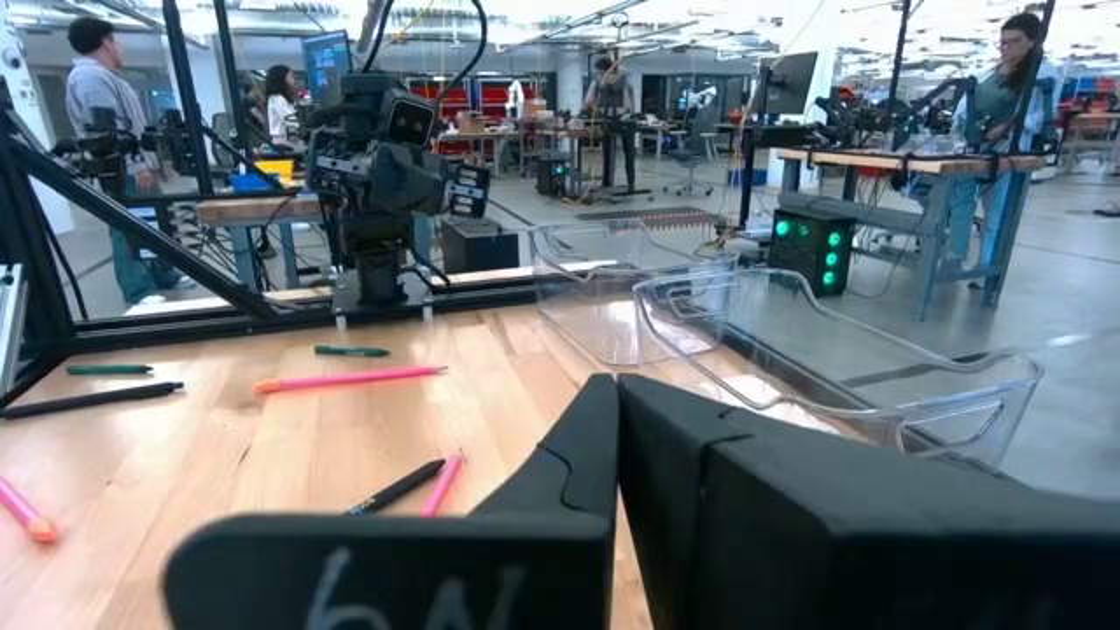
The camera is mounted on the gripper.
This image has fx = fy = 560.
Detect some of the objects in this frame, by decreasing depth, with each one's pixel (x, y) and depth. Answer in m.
office chair: [693, 151]; 5.368 m
wooden workbench: [1075, 146]; 5.284 m
black computer tower: [818, 245]; 4.108 m
computer monitor: [790, 84]; 3.352 m
wooden workbench: [980, 165]; 2.536 m
wooden workbench: [242, 210]; 1.687 m
pink pencil: [452, 464]; 0.426 m
black pen: [427, 471]; 0.418 m
wooden workbench: [123, 485]; 0.409 m
pink pencil: [41, 529]; 0.357 m

